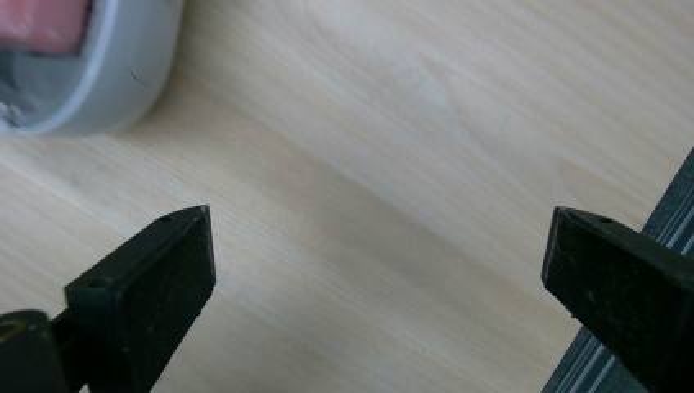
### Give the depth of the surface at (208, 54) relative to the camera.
The surface at (208, 54) sits about 0.170 meters away.

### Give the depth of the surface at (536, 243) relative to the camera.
The surface at (536, 243) sits about 0.184 meters away.

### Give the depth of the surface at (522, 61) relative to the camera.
The surface at (522, 61) sits about 0.180 meters away.

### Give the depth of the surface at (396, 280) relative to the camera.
The surface at (396, 280) sits about 0.179 meters away.

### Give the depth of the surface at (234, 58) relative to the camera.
The surface at (234, 58) sits about 0.171 meters away.

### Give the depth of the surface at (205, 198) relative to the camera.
The surface at (205, 198) sits about 0.172 meters away.

